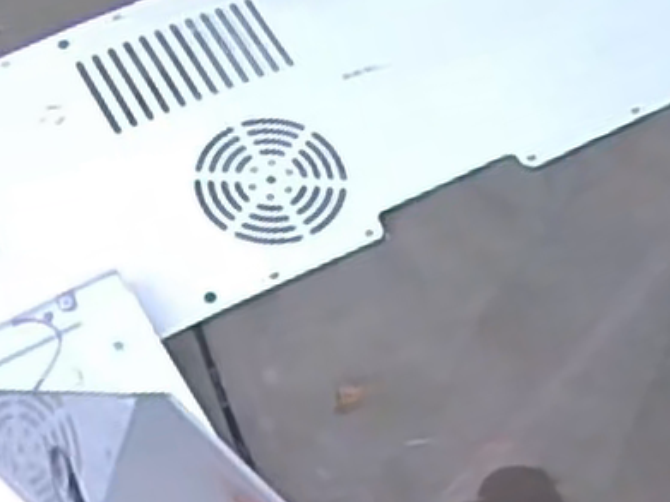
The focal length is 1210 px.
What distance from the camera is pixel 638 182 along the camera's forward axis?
0.928m

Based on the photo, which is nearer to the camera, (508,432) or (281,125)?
(508,432)

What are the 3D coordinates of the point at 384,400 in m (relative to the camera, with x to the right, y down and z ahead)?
(0.034, 0.103, 0.839)

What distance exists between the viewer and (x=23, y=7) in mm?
984

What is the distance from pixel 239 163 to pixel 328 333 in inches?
6.01

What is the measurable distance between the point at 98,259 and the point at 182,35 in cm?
21.3

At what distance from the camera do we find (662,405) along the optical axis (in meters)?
0.831

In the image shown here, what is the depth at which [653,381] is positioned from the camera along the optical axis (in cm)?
84.1

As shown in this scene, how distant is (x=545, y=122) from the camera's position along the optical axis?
95.7 centimetres

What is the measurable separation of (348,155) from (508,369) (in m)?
0.208

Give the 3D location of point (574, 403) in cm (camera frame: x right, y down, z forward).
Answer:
(16.5, 10.5, 83.5)

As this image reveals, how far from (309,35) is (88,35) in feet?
0.582

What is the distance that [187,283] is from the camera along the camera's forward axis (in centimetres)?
86.2

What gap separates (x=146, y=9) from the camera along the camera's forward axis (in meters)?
0.980

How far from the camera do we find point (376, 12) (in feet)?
3.299

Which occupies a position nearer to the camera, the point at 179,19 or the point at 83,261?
the point at 83,261

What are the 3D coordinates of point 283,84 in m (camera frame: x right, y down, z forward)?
(-0.041, -0.132, 0.960)

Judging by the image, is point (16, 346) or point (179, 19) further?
point (179, 19)

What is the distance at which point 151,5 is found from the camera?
981 millimetres

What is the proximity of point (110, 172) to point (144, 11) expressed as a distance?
0.156 meters

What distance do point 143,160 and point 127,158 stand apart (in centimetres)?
1.2
